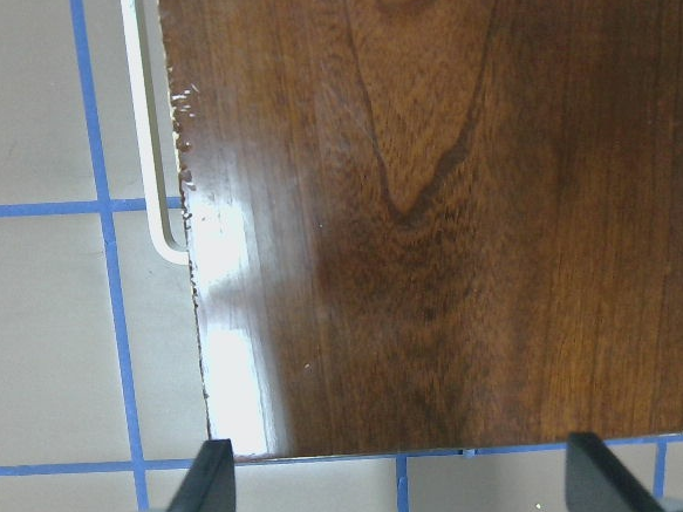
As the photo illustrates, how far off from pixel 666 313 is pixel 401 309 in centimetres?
12.6

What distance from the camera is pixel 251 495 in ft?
1.671

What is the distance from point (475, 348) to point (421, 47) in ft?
0.457

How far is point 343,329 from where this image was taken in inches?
10.10

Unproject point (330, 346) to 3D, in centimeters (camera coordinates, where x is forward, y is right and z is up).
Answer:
(25.8, -0.5, -4.3)

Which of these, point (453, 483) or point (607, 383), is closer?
point (607, 383)

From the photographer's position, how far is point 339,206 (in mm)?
245

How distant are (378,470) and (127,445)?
0.760 ft

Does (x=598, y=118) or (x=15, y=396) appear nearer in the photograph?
(x=598, y=118)

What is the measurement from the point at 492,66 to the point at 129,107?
1.052 ft

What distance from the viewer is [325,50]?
0.232 m

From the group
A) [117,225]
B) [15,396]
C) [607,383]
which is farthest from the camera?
[15,396]

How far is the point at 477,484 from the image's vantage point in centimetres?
50.5

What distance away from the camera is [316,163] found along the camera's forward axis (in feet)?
0.793

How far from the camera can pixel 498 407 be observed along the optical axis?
0.864 feet

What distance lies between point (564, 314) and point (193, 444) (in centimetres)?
37.3

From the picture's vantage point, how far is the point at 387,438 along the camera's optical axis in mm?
267

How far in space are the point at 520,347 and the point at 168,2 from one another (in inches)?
8.65

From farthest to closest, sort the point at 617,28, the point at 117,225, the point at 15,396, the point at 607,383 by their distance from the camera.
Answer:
the point at 15,396, the point at 117,225, the point at 607,383, the point at 617,28

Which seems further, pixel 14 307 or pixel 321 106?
pixel 14 307

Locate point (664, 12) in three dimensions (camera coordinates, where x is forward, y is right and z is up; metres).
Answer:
(0.228, 0.138, 0.104)

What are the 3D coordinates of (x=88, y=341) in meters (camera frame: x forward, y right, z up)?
(0.482, -0.222, -0.075)

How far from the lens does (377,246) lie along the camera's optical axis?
249mm
